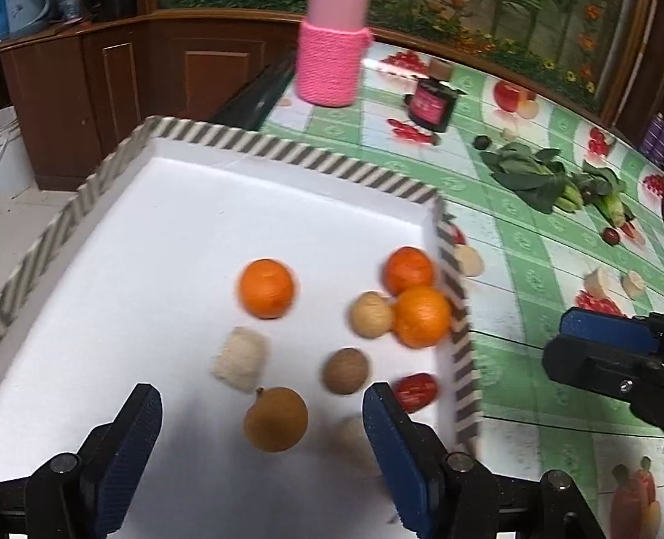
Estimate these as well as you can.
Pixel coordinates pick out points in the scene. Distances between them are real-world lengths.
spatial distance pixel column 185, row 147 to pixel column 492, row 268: 25.3 cm.
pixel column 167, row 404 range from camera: 14.4 cm.
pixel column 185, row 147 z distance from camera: 24.6 cm.
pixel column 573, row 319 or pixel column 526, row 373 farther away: Pixel column 526, row 373.
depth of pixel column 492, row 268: 27.7 cm.
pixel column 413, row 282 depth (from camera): 21.0 cm.
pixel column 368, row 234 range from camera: 25.8 cm.
